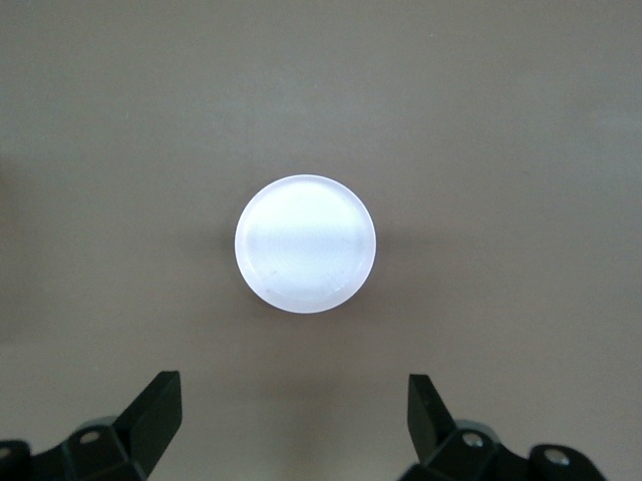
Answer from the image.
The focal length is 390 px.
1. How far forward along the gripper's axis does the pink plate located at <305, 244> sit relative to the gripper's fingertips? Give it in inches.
14.4 inches
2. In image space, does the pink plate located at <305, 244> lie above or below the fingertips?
above
